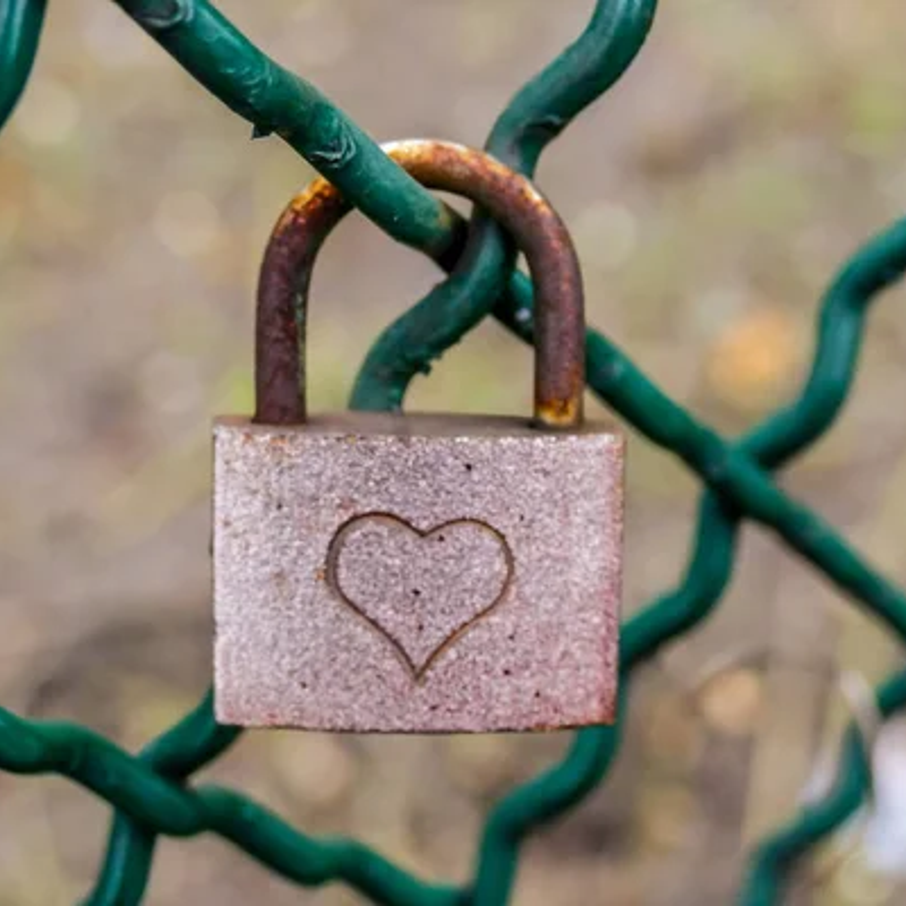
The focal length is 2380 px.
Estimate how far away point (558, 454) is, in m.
0.230
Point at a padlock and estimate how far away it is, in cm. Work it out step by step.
Location: (417, 519)
Edge pixels: (404, 728), (449, 143)
Size in pixels = √((449 − 404)² + (728 − 143)²) = 587 px
Real size ≈ 5.7 cm
Distance from the camera = focal length × real size ÷ size in pixels = 2380 × 5.7 ÷ 587 = 23.1 cm
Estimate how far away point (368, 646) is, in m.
0.232
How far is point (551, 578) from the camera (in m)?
0.232
